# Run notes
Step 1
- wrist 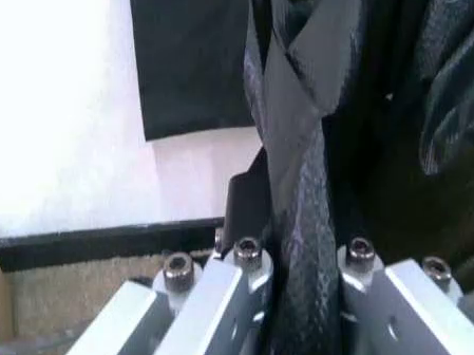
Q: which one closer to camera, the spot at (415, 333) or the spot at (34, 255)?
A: spot at (415, 333)
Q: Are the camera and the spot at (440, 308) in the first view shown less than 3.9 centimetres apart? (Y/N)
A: N.
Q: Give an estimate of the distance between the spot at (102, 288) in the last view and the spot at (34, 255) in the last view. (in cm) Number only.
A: 10.1
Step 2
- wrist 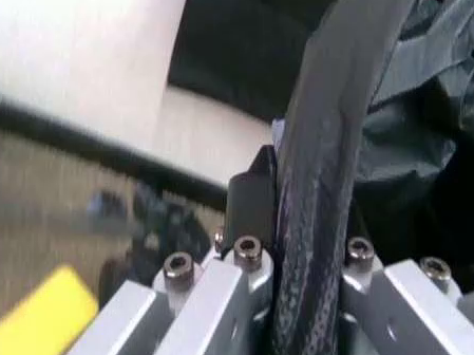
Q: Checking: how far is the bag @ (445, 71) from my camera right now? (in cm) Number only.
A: 14.7
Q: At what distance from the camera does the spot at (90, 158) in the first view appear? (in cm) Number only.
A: 43.6
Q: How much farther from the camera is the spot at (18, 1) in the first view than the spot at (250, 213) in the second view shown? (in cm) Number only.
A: 21.9
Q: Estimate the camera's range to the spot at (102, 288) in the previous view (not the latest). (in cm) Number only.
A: 51.0
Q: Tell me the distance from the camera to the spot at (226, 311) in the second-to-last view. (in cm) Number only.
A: 7.1
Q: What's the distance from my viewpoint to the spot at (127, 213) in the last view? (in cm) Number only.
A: 56.0
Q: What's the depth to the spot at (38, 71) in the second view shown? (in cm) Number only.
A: 46.3
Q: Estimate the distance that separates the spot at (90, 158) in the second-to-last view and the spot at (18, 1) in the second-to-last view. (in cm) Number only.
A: 15.6
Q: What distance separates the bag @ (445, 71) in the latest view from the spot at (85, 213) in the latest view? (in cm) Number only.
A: 49.5
